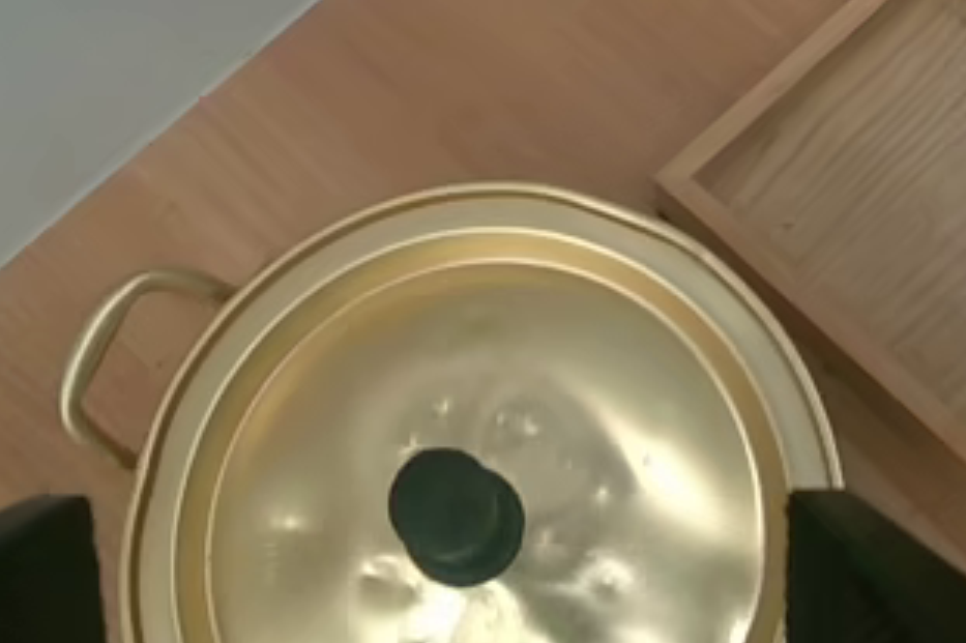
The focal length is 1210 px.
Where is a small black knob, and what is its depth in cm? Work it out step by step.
Location: (455, 510)
Edges: (413, 558), (495, 477)
Size in pixels = √((495 − 413)² + (558 − 477)²) = 115 px
Actual size ≈ 2.4 cm
Distance from the camera = focal length × actual size ÷ size in pixels = 1210 × 2.4 ÷ 115 = 25.3 cm
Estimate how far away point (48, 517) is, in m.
0.11
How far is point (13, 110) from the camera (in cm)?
36.9
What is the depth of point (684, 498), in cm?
27.4
